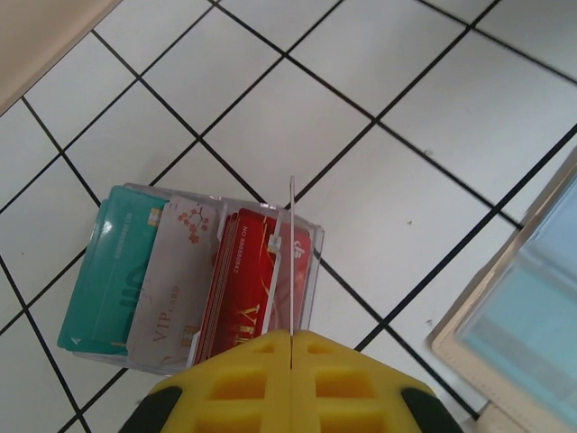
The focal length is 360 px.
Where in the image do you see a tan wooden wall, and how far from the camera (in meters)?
(36, 36), 0.365 meters

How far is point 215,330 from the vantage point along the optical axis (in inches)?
7.55

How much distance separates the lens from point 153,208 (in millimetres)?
211

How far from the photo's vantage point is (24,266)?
0.301 m

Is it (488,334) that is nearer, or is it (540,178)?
(488,334)

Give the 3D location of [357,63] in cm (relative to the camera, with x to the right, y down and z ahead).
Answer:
(5.5, -12.0, 27.4)

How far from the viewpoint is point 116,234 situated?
207 mm

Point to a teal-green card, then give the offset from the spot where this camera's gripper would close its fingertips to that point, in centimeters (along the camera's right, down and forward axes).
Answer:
(108, 271), offset (-10.3, -0.4, 10.8)

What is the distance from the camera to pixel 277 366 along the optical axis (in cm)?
7.2

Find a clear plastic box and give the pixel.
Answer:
(315, 237)

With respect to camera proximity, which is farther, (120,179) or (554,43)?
(120,179)

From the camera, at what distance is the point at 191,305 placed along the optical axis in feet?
0.651

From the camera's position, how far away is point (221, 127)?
0.949 ft

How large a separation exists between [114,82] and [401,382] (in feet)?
1.195

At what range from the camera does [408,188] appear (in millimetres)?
237

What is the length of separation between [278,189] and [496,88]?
6.50 inches

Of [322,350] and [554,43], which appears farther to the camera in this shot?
[554,43]

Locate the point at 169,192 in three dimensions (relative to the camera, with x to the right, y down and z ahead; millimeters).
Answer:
(-70, -15, 213)

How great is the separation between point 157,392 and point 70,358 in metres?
0.256

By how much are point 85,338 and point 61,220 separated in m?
0.156
